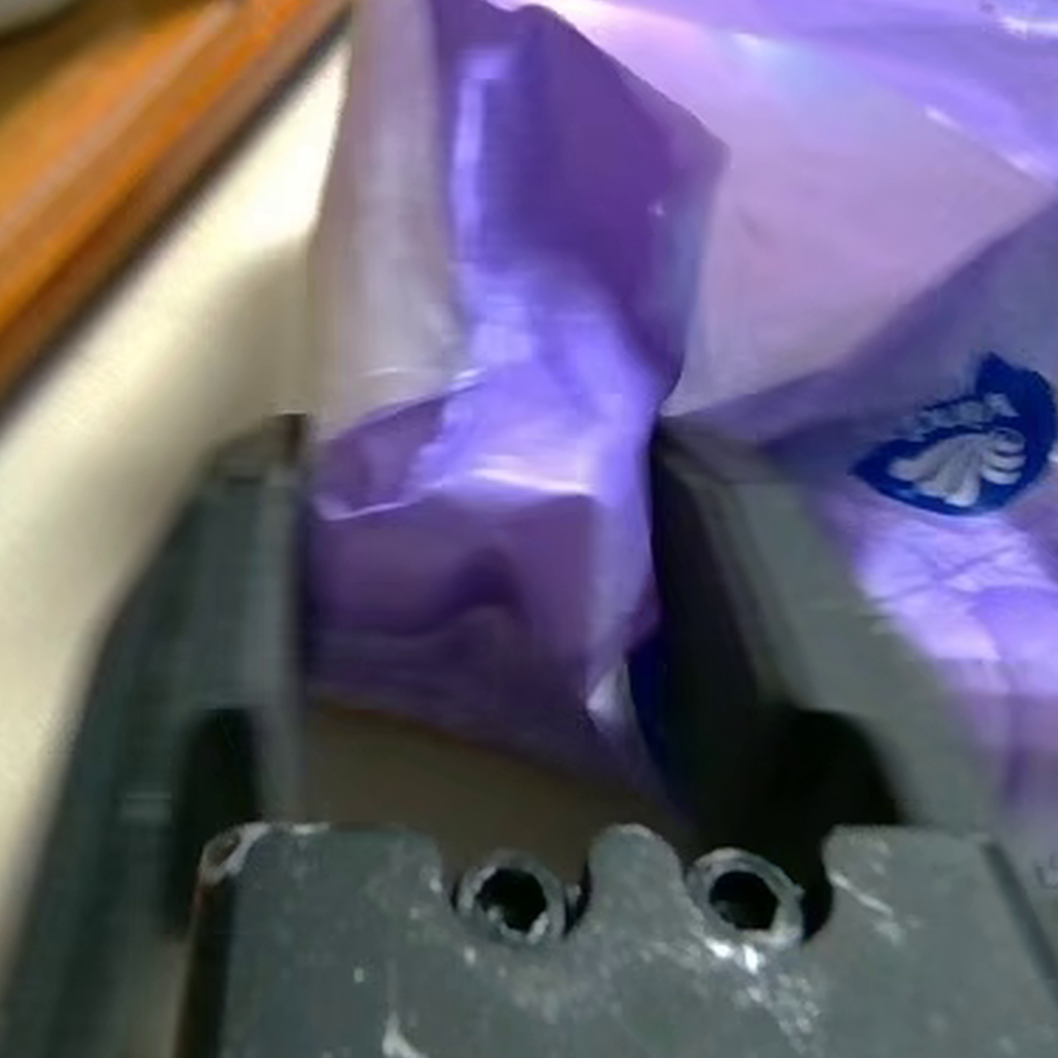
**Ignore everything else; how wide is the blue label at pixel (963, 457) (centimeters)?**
1.2 cm.

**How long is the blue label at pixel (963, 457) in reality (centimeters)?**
1.9 cm.

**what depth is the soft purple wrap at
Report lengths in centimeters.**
9.5 cm.

